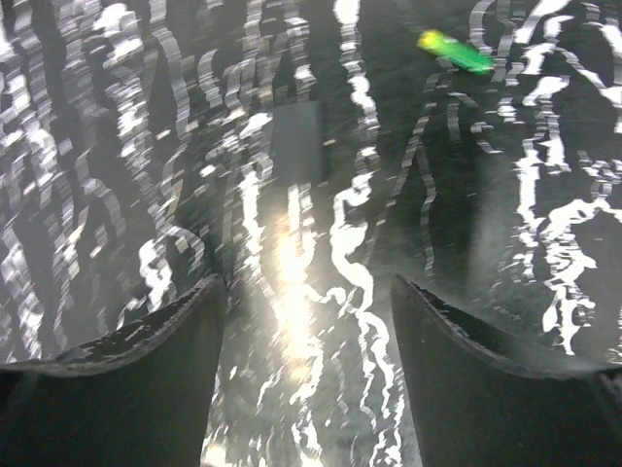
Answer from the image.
**Question:** Determine how far the end effector tips are from the green battery @ column 455, row 51.
**Answer:** 180 mm

**Question:** how much further forward from the gripper tips to the small dark rectangular cover @ column 296, row 141
**Answer:** 147 mm

**Question:** The small dark rectangular cover @ column 296, row 141 sits on which side of the fingers, left or right?
**Answer:** Left

